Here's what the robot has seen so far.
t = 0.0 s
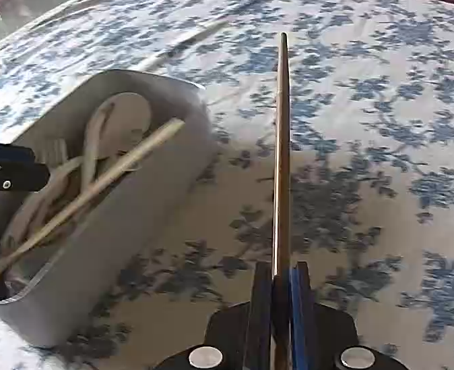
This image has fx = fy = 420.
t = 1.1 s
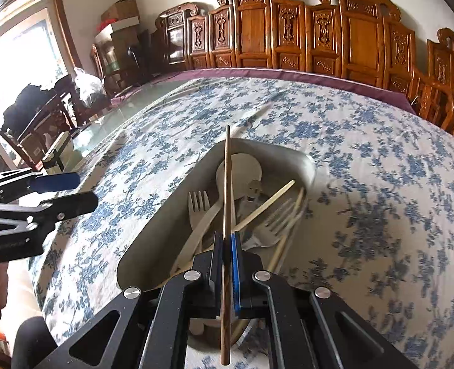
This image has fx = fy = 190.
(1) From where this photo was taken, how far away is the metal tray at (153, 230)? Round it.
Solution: 17 cm.
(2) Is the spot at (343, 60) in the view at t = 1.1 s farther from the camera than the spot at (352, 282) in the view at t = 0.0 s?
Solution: Yes.
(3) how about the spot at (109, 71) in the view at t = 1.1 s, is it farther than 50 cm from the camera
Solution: Yes.
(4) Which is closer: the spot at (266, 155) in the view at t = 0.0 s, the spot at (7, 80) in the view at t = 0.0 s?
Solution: The spot at (266, 155) in the view at t = 0.0 s.
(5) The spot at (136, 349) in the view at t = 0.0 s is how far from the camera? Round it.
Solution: 22 cm.
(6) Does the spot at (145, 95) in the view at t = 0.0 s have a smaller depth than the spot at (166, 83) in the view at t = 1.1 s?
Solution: Yes.
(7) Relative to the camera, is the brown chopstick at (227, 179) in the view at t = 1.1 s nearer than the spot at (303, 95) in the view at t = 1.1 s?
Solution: Yes.
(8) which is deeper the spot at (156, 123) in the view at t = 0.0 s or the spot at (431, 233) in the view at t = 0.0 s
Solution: The spot at (156, 123) in the view at t = 0.0 s.
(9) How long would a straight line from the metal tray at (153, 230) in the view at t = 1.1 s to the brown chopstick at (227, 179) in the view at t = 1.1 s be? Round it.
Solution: 9 cm.
